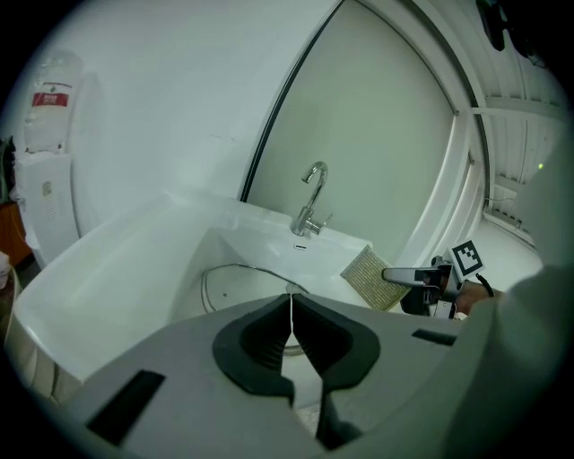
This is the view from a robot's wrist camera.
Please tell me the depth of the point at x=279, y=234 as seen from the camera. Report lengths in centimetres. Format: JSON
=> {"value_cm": 47.3}
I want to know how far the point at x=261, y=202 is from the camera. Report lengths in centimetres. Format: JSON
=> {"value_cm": 63.7}
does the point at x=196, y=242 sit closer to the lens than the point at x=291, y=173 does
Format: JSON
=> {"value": true}
